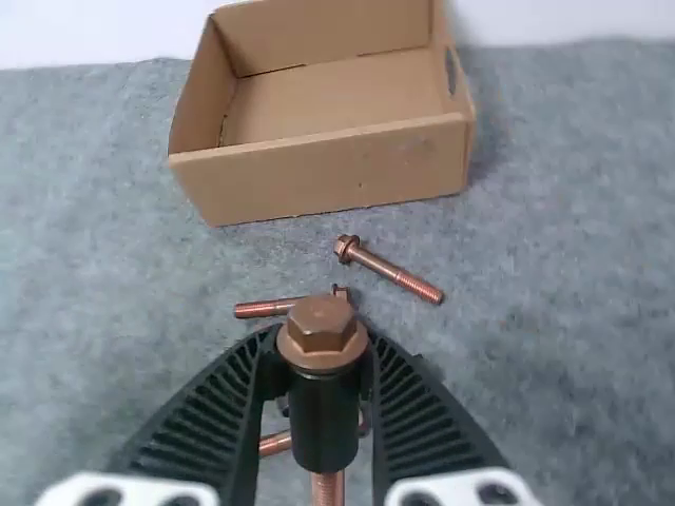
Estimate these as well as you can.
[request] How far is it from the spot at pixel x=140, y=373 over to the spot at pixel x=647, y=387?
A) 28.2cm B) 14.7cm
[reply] A
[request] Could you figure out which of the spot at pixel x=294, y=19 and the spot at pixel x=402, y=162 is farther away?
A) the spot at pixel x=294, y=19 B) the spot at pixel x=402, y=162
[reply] A
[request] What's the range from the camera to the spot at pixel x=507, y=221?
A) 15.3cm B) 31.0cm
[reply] B
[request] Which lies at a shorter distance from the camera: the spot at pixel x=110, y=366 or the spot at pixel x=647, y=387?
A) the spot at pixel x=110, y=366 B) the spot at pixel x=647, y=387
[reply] B
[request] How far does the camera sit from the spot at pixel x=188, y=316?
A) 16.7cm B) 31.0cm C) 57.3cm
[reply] B
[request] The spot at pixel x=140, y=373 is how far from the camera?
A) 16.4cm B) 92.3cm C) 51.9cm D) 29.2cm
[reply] D
